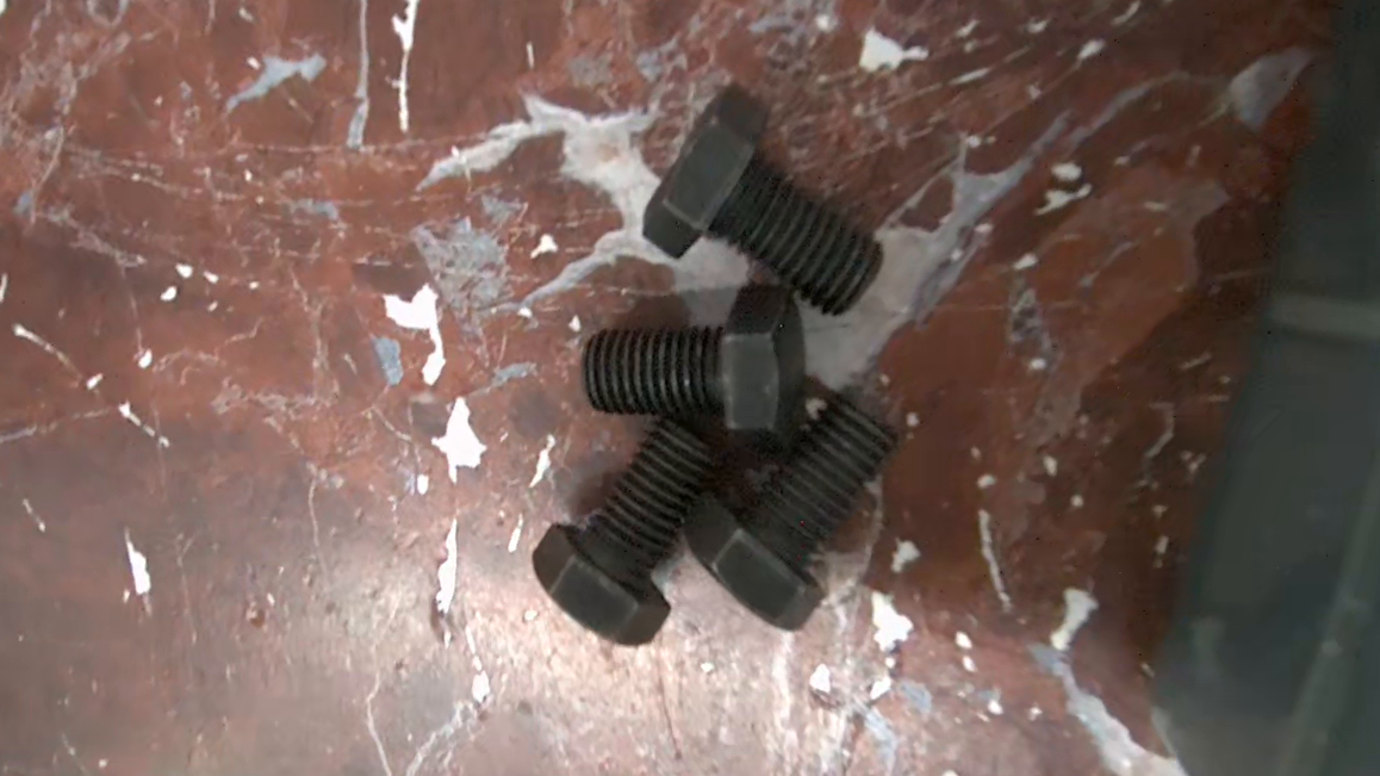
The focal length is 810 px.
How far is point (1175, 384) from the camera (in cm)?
12.2
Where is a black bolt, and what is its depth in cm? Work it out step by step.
Pixel: (759, 547)
Endpoints: (735, 596), (835, 396)
Size in the image = √((835 − 735)² + (596 − 396)²) = 224 px
Actual size ≈ 3.3 cm
Depth = focal length × actual size ÷ size in the image = 810 × 3.3 ÷ 224 = 11.9 cm
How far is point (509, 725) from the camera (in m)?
0.161
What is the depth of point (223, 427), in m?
0.166
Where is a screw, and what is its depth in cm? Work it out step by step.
Pixel: (719, 196)
Endpoints: (679, 156), (877, 272)
Size in the image = √((877 − 679)² + (272 − 156)²) = 229 px
Actual size ≈ 3.4 cm
Depth = focal length × actual size ÷ size in the image = 810 × 3.4 ÷ 229 = 12.0 cm
